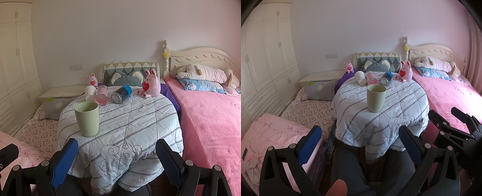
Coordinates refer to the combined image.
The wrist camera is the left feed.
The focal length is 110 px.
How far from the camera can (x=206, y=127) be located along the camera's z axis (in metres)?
0.53

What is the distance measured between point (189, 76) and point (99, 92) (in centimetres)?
109.5

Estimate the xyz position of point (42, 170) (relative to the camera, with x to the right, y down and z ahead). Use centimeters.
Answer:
(-5.7, 5.0, 5.5)

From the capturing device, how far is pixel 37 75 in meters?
1.79

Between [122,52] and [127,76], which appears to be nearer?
[127,76]

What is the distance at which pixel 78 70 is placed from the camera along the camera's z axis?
1.66 meters

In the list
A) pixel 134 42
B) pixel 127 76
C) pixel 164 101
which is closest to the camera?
pixel 164 101

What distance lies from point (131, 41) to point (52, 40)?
51.00 inches

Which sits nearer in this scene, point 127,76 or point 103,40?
point 127,76

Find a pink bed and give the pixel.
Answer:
(219,124)

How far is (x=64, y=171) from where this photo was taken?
7.0 centimetres

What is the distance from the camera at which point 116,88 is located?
0.75 metres

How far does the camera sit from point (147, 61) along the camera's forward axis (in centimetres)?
143.3

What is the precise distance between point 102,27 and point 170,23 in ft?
3.00

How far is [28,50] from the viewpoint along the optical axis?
1.46 meters

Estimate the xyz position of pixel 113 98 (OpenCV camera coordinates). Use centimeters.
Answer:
(-3.6, 0.0, 56.0)

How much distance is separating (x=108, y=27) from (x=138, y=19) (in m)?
0.41

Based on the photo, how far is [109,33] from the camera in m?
1.36
